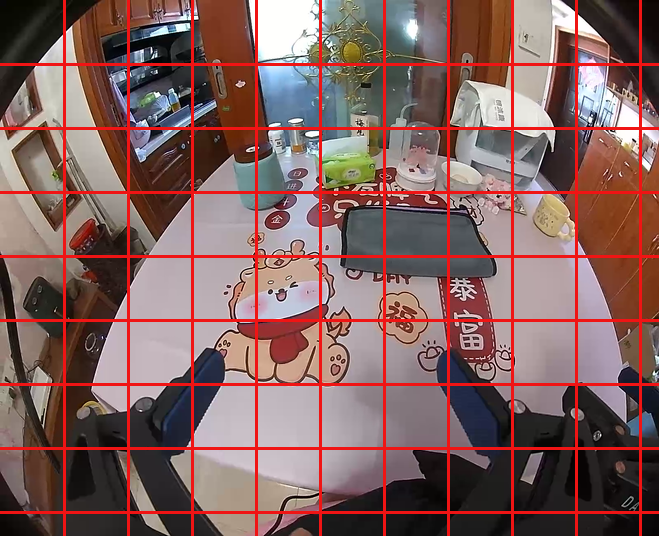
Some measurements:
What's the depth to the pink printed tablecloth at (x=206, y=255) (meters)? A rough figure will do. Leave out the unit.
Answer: 0.49
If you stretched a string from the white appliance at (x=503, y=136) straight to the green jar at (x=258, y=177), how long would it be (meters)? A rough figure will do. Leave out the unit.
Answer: 0.66
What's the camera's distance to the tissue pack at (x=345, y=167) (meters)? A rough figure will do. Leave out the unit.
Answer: 0.56
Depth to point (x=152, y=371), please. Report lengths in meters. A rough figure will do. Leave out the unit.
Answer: 0.34
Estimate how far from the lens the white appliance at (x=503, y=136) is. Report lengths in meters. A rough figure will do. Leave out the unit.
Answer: 0.49
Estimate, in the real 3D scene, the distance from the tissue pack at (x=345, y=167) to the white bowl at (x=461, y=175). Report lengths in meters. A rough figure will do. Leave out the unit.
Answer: 0.31
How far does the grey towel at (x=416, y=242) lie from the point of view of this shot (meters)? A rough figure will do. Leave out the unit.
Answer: 0.46
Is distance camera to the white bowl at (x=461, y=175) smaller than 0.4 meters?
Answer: no
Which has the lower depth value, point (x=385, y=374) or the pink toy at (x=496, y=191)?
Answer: point (x=385, y=374)
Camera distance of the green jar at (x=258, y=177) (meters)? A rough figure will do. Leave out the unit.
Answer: 0.50
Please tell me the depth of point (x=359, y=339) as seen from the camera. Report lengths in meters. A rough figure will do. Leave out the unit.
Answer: 0.37
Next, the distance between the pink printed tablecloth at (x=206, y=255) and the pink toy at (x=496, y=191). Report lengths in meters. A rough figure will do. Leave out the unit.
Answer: 0.69
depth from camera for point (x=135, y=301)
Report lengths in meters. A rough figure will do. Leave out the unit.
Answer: 0.43
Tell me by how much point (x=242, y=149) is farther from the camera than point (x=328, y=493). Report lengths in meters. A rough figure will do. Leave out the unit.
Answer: 0.26
